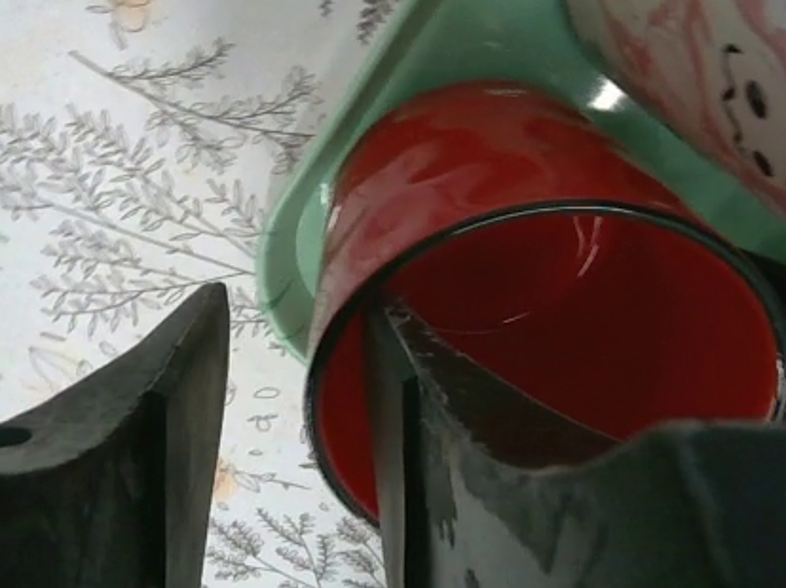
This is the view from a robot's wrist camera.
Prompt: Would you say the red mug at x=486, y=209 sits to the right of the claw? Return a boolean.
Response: True

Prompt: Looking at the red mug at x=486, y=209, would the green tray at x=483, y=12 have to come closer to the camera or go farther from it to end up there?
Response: Closer.

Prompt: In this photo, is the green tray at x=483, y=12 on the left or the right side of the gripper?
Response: Right.

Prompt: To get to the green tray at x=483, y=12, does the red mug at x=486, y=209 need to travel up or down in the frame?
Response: Up.

